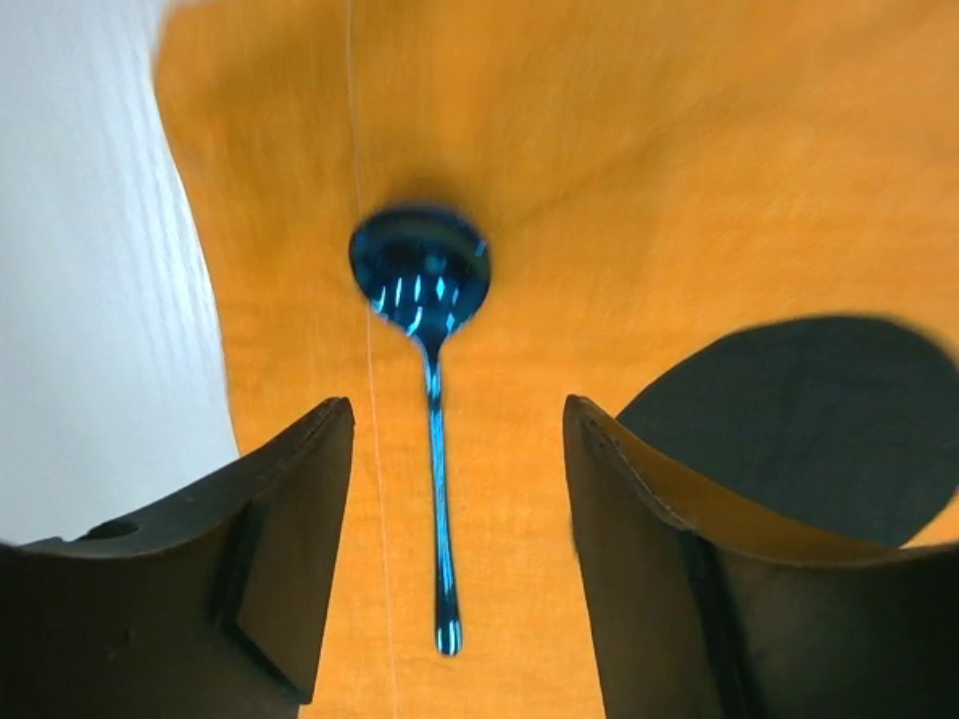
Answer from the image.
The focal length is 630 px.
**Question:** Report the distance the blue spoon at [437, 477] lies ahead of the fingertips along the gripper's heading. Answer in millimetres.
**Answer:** 24 millimeters

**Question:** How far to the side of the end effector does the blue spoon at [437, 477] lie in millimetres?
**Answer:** left 6 millimeters

